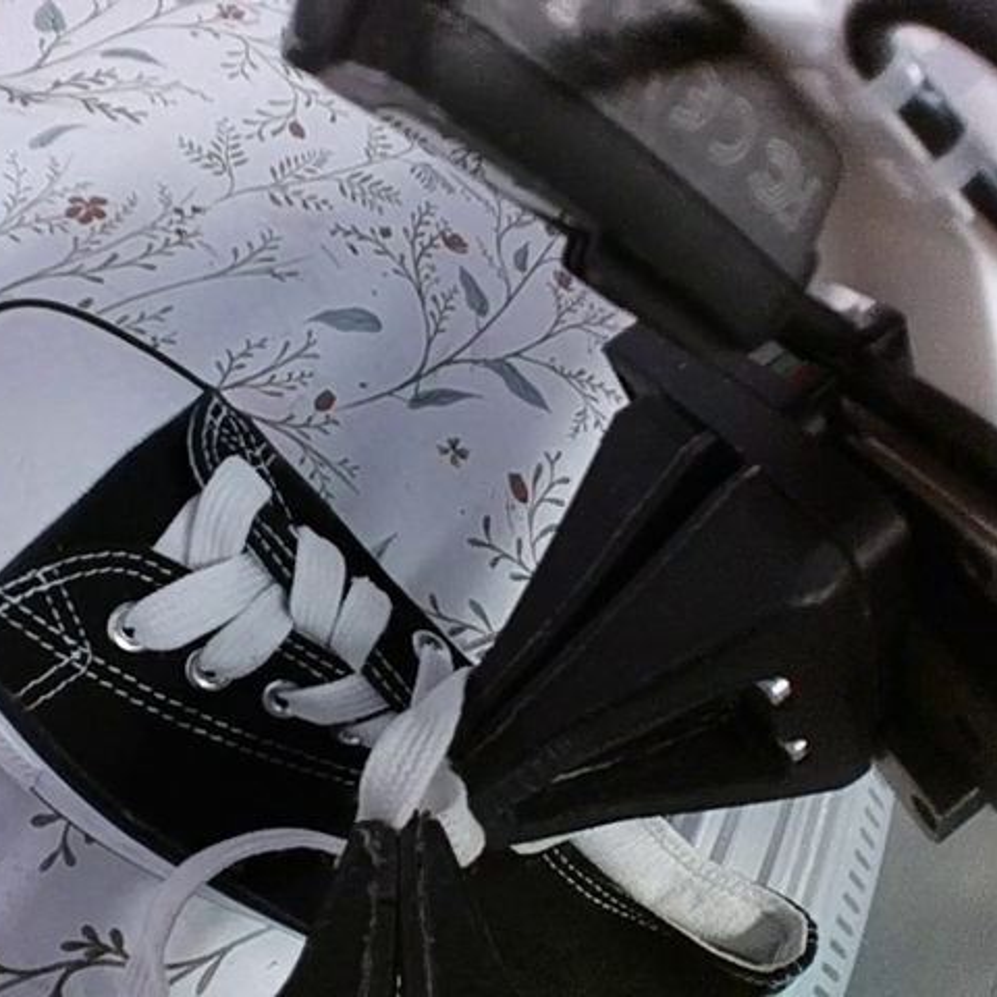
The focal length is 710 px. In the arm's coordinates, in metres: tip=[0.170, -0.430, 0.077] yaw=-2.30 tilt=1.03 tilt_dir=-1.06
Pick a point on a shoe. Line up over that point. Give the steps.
Shoe: at (160, 632)
Going straight down, the gripper lands at: (298, 845)
Error right in the image: about -0.033 m
Error up in the image: about 0.035 m
Image right, in the arm's axes = (cos(yaw), sin(yaw)) = (cos(-2.30), sin(-2.30)) = (-0.666, -0.746)
Image up, in the arm's axes = (-sin(yaw), cos(yaw)) = (0.746, -0.666)
Move = error right * image right + error up * image up = -0.033 * (-0.666, -0.746) + 0.035 * (0.746, -0.666) = (0.048, 0.001) m
Target = tip + move = (0.170, -0.430) + (0.048, 0.001) = (0.218, -0.429) m
Length of the move = sqrt(0.048^2 + 0.001^2) = 0.048 m
Lined up already (within 0.02 m)? 0.048 >= 0.02, so no
